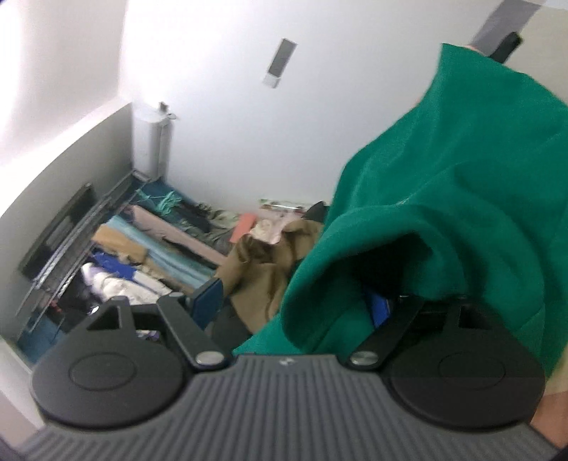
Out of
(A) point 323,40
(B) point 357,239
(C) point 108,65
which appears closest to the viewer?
(B) point 357,239

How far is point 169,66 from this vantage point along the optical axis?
1.690 meters

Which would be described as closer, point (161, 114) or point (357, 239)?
point (357, 239)

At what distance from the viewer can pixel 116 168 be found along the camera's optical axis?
2.187 metres

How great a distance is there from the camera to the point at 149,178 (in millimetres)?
2341

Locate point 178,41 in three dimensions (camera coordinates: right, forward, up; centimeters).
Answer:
(-82.7, 152.2, 131.7)

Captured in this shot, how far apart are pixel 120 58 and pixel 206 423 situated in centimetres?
261.8

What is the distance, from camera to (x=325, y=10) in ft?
3.882

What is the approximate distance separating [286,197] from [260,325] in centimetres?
166.3

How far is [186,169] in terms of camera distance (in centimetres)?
240.2

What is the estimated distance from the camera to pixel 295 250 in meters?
0.826

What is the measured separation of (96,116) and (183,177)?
1096mm

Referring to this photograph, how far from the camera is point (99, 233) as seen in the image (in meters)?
1.582

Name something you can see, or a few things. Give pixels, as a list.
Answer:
- garment (462, 199)

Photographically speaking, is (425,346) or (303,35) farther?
(303,35)

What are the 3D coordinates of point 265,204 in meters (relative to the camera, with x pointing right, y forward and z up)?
(-0.209, 2.326, 0.124)

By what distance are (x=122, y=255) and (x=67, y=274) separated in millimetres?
525

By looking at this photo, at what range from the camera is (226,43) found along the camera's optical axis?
148.4cm
